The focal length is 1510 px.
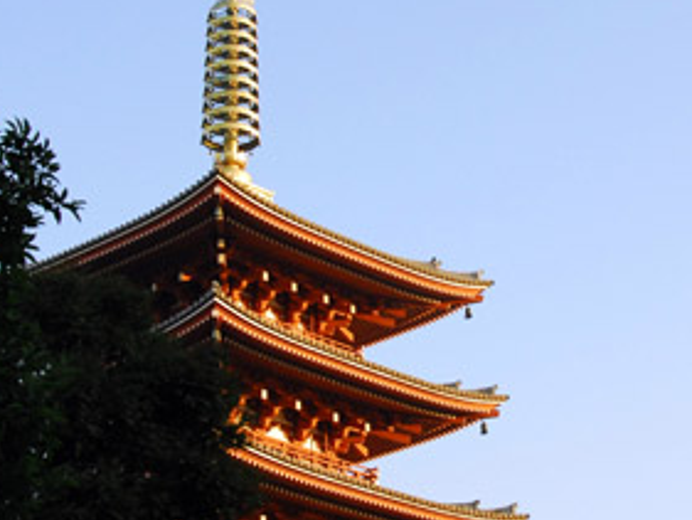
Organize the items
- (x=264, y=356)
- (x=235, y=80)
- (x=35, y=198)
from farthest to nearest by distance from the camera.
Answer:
(x=235, y=80), (x=264, y=356), (x=35, y=198)

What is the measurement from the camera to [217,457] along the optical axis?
65.9ft

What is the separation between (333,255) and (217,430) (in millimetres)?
12630

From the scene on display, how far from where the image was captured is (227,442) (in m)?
20.5

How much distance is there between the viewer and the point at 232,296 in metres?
31.6

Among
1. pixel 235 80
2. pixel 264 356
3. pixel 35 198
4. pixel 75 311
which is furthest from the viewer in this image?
pixel 235 80

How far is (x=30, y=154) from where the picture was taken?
1189 cm

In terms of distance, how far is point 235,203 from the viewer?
30.8 meters

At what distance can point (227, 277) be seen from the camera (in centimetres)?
3240

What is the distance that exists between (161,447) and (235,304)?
10594 millimetres

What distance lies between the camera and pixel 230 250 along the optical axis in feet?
106

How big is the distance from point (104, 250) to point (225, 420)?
13.2 metres

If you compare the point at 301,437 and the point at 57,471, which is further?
the point at 301,437

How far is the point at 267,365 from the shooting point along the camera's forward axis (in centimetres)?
3148

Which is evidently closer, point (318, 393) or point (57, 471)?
point (57, 471)

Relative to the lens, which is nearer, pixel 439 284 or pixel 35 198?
pixel 35 198

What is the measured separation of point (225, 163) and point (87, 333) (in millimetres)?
18145

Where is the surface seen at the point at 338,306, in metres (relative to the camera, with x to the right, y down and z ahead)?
(-0.16, 1.07, 34.57)

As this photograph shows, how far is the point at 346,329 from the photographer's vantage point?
34.9 metres

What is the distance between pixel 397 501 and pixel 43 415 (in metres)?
21.4

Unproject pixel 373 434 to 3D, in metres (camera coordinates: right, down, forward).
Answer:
(0.63, 4.03, 34.82)

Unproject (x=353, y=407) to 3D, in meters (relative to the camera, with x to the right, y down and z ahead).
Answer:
(0.17, 3.29, 33.72)

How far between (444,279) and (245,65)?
29.2ft
